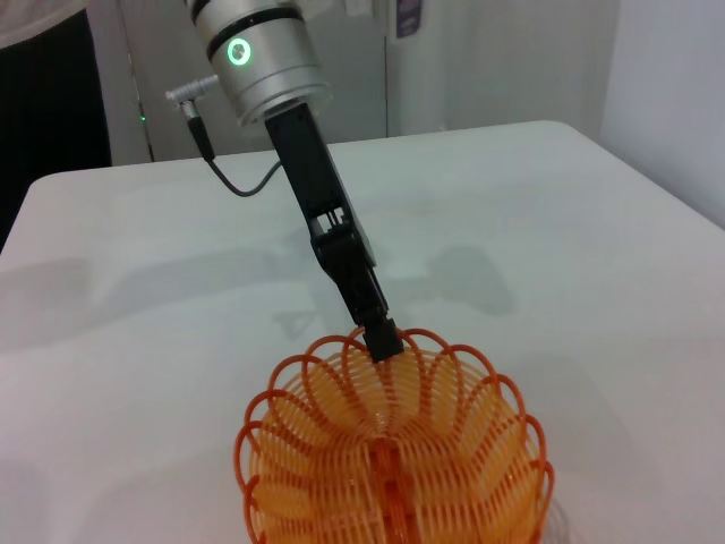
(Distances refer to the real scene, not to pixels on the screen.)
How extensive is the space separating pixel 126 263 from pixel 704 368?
441mm

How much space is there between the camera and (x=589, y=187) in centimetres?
69.4

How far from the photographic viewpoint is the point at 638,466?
0.385 metres

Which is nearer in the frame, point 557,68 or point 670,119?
point 670,119

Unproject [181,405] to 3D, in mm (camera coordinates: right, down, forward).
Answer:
(-116, 81, 425)

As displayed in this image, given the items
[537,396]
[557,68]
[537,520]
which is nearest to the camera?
[537,520]

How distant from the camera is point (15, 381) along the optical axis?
444mm

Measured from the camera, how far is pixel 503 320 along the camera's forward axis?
0.501 m

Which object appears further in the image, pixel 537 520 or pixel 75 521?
pixel 75 521

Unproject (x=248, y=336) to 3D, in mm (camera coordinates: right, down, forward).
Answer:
(-86, 44, 484)

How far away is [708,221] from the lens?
2.082 feet

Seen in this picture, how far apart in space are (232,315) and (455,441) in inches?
8.25

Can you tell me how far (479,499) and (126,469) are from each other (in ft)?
0.632

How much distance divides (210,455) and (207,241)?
0.250 meters

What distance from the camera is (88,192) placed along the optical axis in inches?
26.93

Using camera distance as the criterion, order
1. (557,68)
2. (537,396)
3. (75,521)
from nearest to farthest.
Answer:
(75,521)
(537,396)
(557,68)

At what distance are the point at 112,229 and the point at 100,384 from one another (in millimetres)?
216

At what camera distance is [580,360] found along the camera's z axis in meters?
0.462

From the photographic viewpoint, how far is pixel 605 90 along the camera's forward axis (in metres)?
0.827

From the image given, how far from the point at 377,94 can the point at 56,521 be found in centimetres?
183.4

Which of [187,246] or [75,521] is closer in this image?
[75,521]

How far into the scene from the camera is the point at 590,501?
0.363 metres

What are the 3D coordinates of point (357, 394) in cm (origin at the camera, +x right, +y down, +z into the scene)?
(-0.7, 6.9, 39.1)
